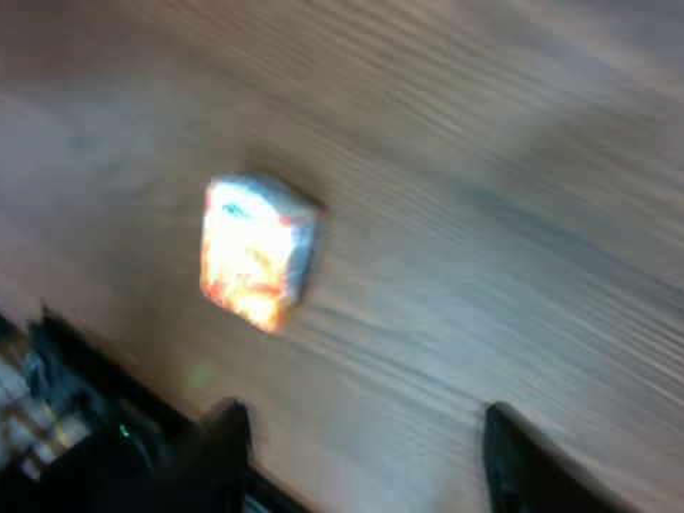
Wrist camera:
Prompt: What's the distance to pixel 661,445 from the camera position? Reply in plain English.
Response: Pixel 661,445 lies at roughly 191 millimeters from the camera.

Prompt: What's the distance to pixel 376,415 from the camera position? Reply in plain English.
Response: Pixel 376,415 lies at roughly 278 millimeters from the camera.

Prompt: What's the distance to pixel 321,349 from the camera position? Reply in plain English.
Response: Pixel 321,349 lies at roughly 280 millimeters from the camera.

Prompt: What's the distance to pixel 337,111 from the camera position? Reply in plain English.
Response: Pixel 337,111 lies at roughly 213 millimeters from the camera.

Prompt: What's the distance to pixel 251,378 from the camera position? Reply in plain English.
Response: Pixel 251,378 lies at roughly 329 millimeters from the camera.

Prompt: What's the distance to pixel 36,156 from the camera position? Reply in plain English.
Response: Pixel 36,156 lies at roughly 358 millimeters from the camera.

